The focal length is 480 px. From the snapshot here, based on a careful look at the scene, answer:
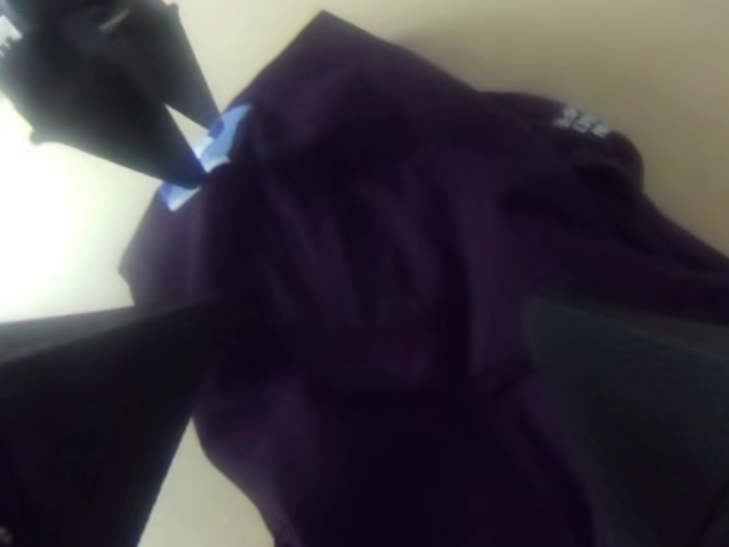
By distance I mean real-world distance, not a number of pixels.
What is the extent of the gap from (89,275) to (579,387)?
32.0cm

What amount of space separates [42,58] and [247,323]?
0.438ft

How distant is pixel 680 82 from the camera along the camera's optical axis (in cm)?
21.2

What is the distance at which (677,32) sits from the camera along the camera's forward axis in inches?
8.66

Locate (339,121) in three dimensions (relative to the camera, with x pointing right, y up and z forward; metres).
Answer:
(-0.011, 0.067, 0.204)

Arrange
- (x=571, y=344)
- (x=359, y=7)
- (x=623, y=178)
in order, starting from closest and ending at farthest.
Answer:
1. (x=571, y=344)
2. (x=623, y=178)
3. (x=359, y=7)

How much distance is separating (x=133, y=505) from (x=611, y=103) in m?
0.265

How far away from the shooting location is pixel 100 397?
2.70 inches

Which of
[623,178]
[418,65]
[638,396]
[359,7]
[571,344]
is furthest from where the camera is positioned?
[359,7]

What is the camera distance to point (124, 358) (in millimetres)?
75

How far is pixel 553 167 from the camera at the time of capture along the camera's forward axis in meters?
0.171

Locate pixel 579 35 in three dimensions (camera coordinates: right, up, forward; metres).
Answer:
(0.130, 0.138, 0.241)

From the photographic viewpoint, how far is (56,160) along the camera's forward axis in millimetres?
365

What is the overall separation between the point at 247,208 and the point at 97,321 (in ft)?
0.450

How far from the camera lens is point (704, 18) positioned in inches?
8.51

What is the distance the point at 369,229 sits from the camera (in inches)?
7.56

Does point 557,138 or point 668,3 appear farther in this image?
point 668,3

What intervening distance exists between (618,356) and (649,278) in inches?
2.94

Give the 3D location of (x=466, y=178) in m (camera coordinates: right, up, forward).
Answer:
(0.039, 0.036, 0.179)

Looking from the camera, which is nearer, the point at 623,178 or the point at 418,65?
the point at 623,178

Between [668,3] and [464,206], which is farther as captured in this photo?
[668,3]

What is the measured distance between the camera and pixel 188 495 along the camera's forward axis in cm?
22.9
